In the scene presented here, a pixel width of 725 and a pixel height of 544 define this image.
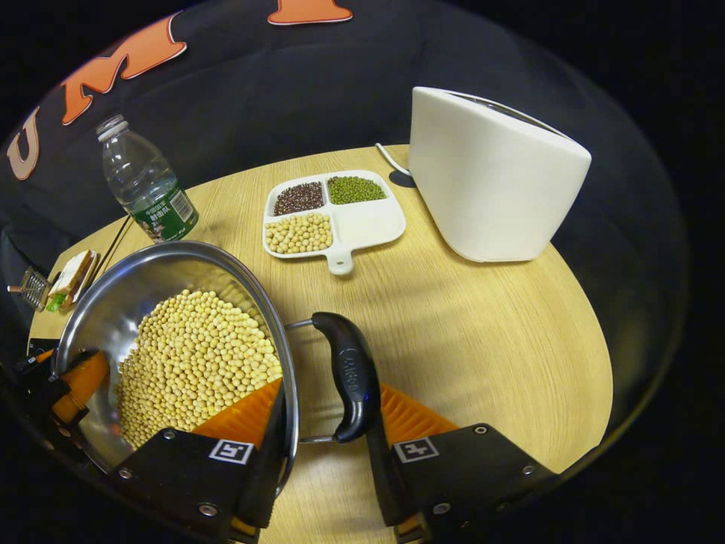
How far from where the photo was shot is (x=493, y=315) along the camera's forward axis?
0.181 m

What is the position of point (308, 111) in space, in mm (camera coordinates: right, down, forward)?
(-82, -336, 345)

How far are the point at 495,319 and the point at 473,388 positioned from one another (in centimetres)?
6.7

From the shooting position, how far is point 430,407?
13.7 centimetres

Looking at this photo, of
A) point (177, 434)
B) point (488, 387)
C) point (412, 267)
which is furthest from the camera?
point (412, 267)

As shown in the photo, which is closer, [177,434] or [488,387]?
[177,434]

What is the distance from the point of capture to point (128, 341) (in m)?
0.148

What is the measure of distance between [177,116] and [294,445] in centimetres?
52.4

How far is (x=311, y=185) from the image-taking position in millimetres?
289

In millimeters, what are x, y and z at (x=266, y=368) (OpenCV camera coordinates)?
(-67, 79, 151)

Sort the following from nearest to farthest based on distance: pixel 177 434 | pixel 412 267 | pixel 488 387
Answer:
1. pixel 177 434
2. pixel 488 387
3. pixel 412 267

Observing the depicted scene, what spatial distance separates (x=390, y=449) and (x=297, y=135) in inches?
19.55

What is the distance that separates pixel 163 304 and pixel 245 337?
105mm

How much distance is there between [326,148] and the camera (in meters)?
0.417

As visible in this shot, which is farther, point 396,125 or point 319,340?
point 396,125

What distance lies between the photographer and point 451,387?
5.74 inches

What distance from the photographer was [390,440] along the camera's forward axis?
7.4cm

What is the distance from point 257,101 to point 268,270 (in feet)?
1.169

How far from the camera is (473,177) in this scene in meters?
0.153

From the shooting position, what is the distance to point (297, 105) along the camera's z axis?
328 mm

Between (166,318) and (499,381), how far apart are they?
0.969 feet

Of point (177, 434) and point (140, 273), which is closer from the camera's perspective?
point (177, 434)

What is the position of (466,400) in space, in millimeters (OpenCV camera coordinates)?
(79, 100, 139)
